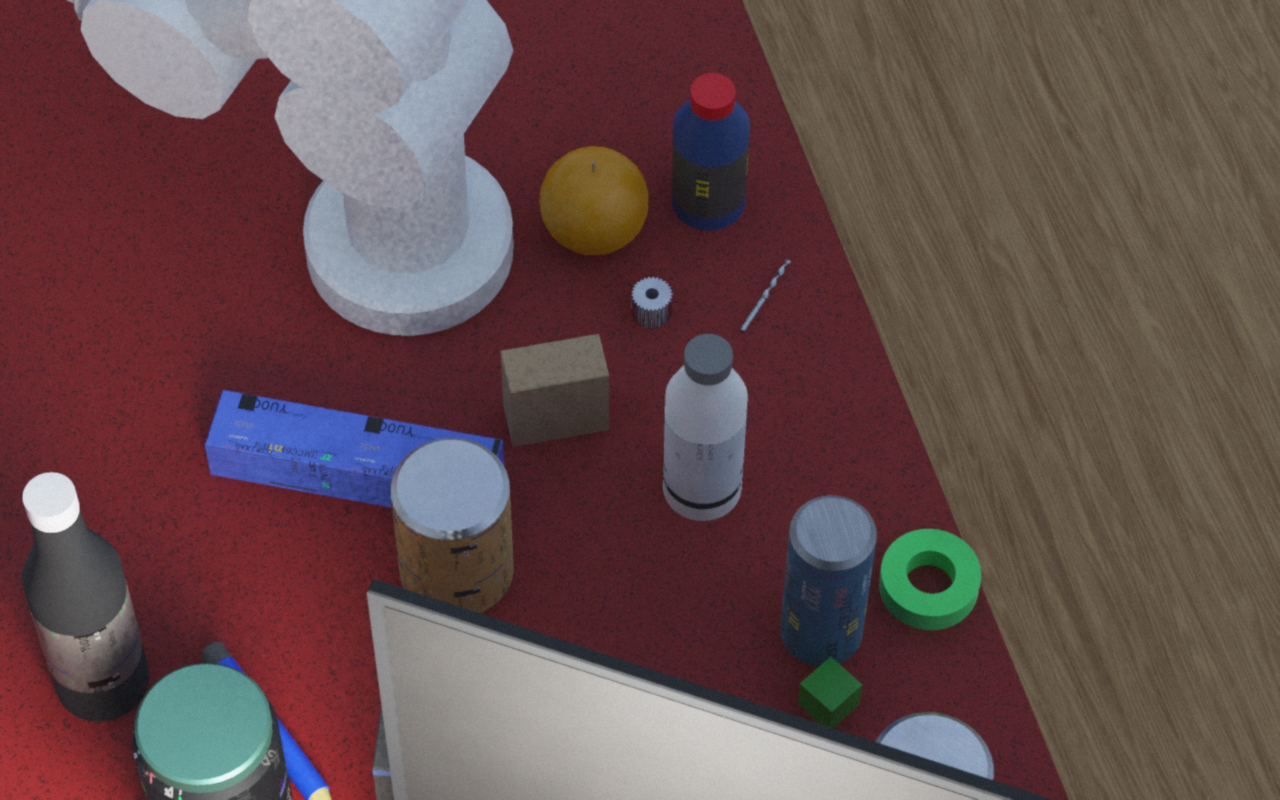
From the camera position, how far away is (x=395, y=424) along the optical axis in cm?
210.6

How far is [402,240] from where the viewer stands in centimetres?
214.4

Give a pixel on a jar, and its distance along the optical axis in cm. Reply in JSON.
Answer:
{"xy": [209, 738], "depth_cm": 187.4}

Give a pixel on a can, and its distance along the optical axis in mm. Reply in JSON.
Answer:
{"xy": [827, 579], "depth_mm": 1956}

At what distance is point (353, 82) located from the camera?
1.975m

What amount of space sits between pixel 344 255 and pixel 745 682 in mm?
408

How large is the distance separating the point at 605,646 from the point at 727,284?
29.4 centimetres

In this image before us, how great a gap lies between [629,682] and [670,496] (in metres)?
0.589

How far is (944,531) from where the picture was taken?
2.090m

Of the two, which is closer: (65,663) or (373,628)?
(373,628)

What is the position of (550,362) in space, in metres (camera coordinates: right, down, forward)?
(-0.058, -0.024, 2.099)

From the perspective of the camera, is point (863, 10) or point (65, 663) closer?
point (65, 663)

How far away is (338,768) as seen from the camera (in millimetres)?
2017

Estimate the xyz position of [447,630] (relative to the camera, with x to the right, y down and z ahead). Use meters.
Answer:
(-0.093, 0.111, 1.547)

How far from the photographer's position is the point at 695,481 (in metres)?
2.073

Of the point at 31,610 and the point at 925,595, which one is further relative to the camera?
the point at 925,595

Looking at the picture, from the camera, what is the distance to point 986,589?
123.54 inches

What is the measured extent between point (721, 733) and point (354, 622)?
1.911ft

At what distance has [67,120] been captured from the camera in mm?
2286
